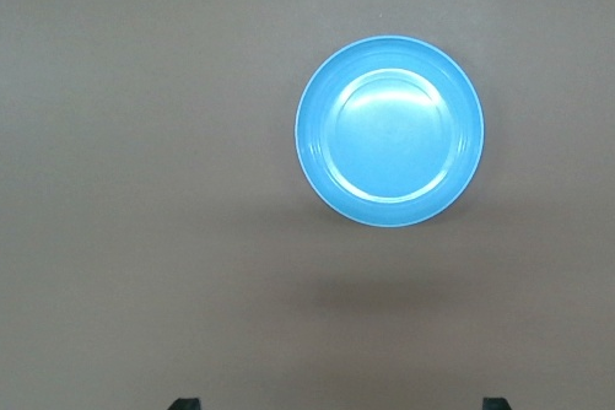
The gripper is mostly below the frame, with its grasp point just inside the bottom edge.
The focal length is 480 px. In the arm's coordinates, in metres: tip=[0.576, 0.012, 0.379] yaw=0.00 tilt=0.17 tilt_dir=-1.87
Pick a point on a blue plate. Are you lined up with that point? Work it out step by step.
Blue plate: at (389, 122)
Spot straight below the gripper: (381, 199)
Gap right in the image ~ 0.011 m
Gap up in the image ~ 0.083 m
Image right, in the arm's axes = (cos(yaw), sin(yaw)) = (cos(0.00), sin(0.00)) = (1.000, 0.000)
Image up, in the arm's axes = (-sin(yaw), cos(yaw)) = (0.000, 1.000)
Move = gap right * image right + gap up * image up = 0.011 * (1.000, 0.000) + 0.083 * (0.000, 1.000) = (0.011, 0.083) m
Target = tip + move = (0.576, 0.012) + (0.011, 0.083) = (0.587, 0.095) m
Length of the move = sqrt(0.011**2 + 0.083**2) = 0.084 m
Lined up (within 0.02 m)? 0.084 >= 0.02, so no
